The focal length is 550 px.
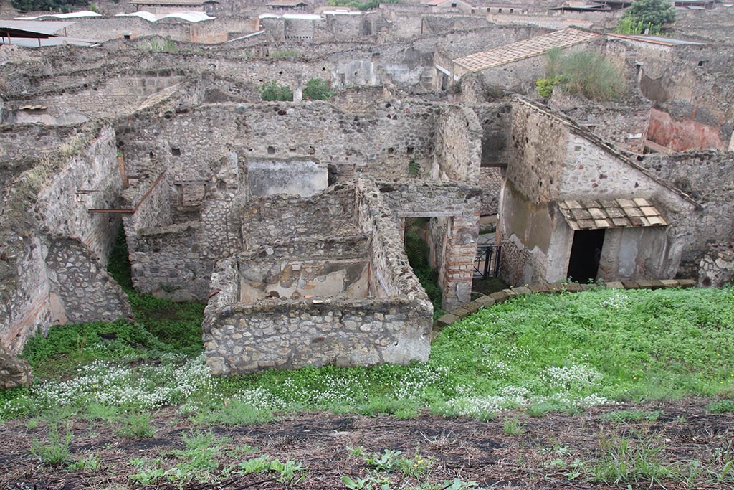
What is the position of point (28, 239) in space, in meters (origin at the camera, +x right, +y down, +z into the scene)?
(-4.90, -0.08, 7.97)

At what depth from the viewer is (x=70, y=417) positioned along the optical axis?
584 centimetres

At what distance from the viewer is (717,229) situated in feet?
37.7

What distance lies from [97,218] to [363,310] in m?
7.03

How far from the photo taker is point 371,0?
45594 millimetres

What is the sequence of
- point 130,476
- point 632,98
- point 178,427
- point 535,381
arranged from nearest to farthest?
point 130,476 < point 178,427 < point 535,381 < point 632,98

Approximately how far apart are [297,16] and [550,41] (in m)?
19.9

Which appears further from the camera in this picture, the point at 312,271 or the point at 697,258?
the point at 697,258

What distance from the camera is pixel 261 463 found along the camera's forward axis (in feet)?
14.6

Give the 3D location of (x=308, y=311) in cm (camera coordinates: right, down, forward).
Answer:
(-68, 77, 643)

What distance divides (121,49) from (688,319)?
23.0 meters

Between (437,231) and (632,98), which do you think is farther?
(632,98)

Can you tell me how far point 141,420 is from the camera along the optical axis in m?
5.50

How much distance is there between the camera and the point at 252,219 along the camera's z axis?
1029cm

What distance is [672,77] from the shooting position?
22484 mm

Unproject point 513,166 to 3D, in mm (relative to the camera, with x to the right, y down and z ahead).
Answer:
(3502, -1884, 13172)

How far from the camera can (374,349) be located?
6.69 metres

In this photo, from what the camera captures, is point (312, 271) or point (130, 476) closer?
point (130, 476)

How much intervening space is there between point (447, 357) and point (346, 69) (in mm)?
19644

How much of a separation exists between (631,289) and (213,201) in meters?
8.09

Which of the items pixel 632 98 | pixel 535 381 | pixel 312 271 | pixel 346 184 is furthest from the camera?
pixel 632 98

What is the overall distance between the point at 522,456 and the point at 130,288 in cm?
832

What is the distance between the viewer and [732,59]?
82.1ft
